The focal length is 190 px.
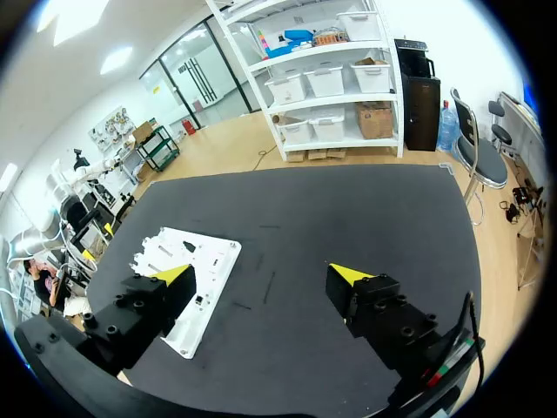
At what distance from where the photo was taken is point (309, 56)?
4.028ft

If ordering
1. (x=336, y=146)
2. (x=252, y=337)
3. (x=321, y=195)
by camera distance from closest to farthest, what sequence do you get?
(x=252, y=337) → (x=321, y=195) → (x=336, y=146)

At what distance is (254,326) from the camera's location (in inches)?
9.51

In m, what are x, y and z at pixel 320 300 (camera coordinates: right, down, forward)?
(0.077, 0.141, 0.237)

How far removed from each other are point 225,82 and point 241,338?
3553 millimetres

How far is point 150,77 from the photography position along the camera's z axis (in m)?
2.748

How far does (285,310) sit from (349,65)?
160.9 centimetres

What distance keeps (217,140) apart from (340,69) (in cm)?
218.3

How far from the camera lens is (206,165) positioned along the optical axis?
7.230 ft

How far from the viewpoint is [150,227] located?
54.7cm

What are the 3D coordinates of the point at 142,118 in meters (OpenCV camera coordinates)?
(-2.898, -1.953, 3.170)

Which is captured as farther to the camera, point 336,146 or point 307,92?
point 336,146

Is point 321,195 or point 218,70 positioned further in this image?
point 218,70

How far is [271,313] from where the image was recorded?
0.248 metres

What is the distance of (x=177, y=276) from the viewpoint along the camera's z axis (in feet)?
0.278

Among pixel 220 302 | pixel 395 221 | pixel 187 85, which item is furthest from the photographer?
pixel 187 85

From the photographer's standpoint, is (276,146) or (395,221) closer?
(395,221)

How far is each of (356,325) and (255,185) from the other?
0.427 metres

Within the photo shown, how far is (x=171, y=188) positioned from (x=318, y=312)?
0.681 m

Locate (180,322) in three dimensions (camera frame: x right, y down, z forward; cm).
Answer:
(-17.0, 23.0, 27.2)

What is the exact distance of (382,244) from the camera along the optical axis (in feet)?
0.826

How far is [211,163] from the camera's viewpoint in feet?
7.242

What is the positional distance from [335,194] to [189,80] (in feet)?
12.506
